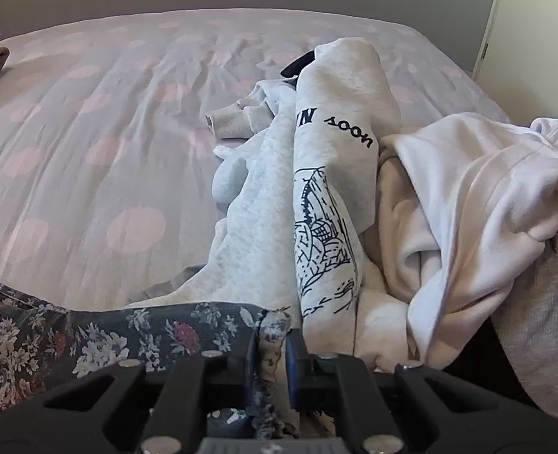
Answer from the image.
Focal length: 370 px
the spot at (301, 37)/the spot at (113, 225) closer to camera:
the spot at (113, 225)
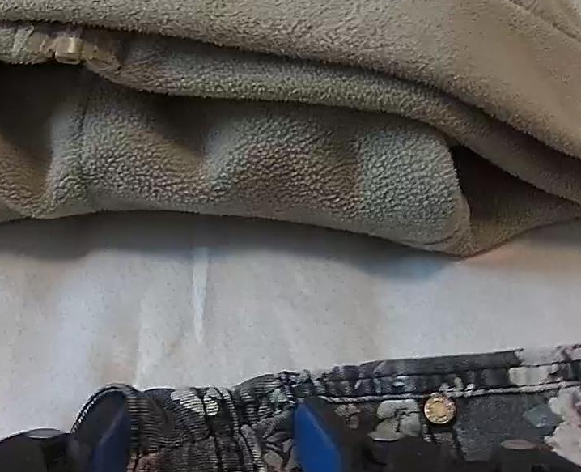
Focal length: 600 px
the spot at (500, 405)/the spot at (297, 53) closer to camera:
the spot at (500, 405)
